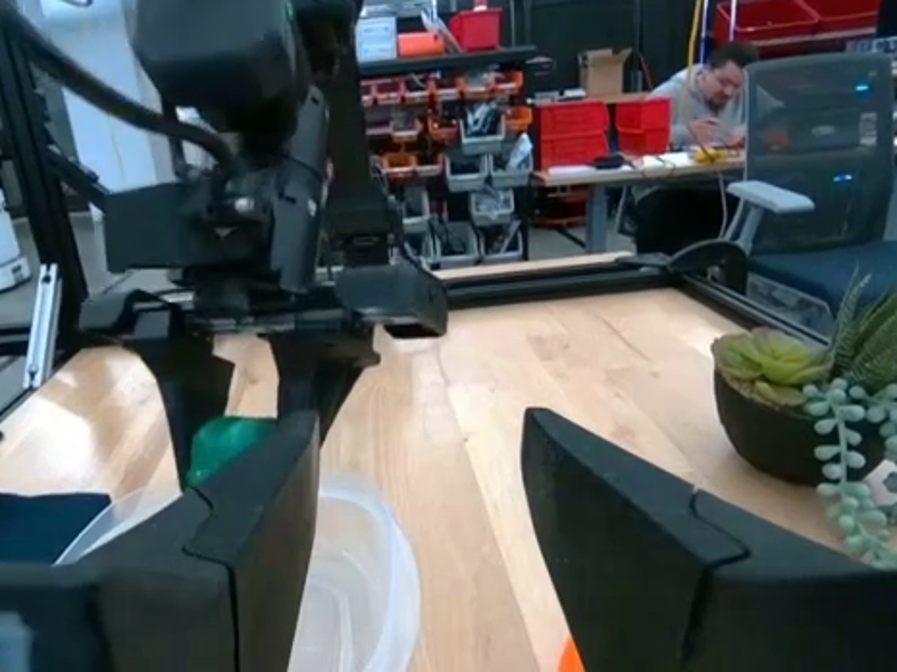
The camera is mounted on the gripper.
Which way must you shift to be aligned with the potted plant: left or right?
Right
